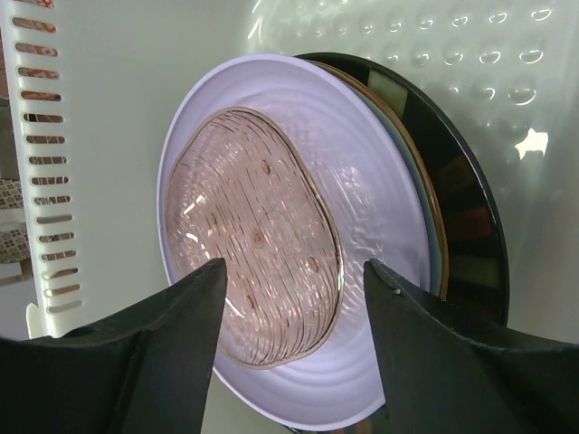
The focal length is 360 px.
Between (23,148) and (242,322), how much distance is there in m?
0.160

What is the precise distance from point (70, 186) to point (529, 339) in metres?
0.239

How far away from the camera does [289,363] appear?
7.92 inches

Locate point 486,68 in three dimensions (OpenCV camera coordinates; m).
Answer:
(0.098, -0.080, 0.182)

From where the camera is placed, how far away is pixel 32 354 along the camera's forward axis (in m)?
0.042

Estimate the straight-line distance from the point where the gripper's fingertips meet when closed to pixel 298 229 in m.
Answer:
0.035

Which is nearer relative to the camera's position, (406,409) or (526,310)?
(406,409)

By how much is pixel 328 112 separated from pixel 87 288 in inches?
7.76

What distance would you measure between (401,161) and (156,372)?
0.339 feet

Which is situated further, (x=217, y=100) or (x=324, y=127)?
(x=217, y=100)

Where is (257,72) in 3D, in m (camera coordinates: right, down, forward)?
(-0.019, -0.074, 0.175)

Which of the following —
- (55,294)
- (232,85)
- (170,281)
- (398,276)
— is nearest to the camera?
(398,276)

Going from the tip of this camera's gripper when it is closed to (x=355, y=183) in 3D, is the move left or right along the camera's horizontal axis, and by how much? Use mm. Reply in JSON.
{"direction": "right", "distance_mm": 26}

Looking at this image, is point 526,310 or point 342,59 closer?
point 342,59

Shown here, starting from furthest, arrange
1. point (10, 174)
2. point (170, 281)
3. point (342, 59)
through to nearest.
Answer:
1. point (10, 174)
2. point (170, 281)
3. point (342, 59)

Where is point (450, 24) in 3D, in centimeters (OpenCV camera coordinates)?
(8.2, -10.6, 18.8)

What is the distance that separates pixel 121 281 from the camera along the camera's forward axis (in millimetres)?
250

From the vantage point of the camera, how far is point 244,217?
20.6cm

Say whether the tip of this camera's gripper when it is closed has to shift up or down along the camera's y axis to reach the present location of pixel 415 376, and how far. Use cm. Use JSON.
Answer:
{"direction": "down", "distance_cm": 2.0}

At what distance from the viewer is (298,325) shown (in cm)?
19.2

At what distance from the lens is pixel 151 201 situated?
253mm

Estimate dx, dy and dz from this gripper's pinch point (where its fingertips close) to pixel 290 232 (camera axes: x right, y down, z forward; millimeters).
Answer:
(-2, -13, 36)

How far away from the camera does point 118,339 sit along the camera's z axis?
6.6cm

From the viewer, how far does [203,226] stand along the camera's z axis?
0.235 meters

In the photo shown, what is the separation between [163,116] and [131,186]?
5.3 centimetres

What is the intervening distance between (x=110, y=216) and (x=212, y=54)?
0.435 feet

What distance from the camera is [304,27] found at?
0.793ft
